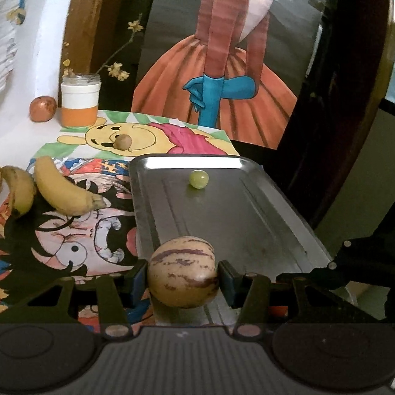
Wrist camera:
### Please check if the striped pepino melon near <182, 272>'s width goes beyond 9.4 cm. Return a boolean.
false

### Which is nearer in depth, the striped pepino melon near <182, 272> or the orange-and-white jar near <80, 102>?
the striped pepino melon

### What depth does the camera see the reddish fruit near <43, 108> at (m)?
0.383 m

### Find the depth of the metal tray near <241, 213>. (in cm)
27.8 cm

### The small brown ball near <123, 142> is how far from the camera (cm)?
35.5 cm

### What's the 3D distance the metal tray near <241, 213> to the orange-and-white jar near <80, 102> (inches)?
14.2 in

